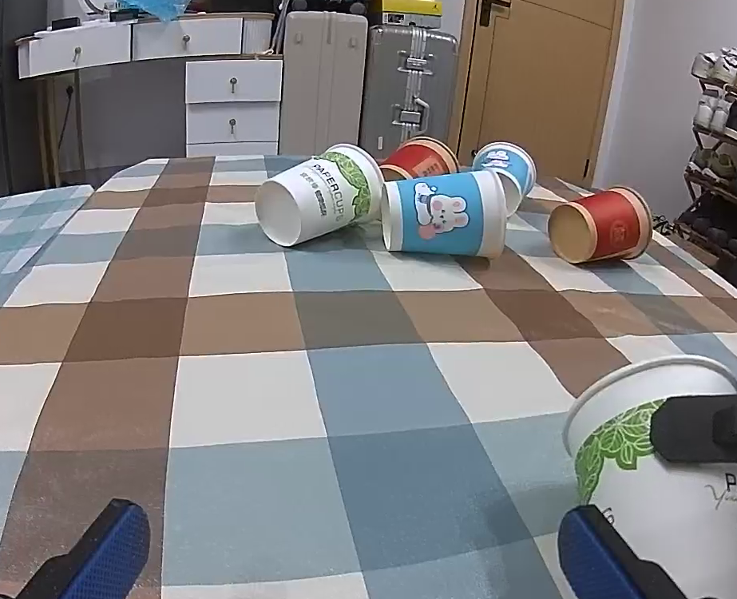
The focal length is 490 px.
Find a red cup. Give the pixel, then the depth in cm. (x=601, y=225), 38.8 centimetres
Estimate the camera's range to the spot at pixel (x=444, y=267). In cm, please. Tell me briefly. 36.6 centimetres.
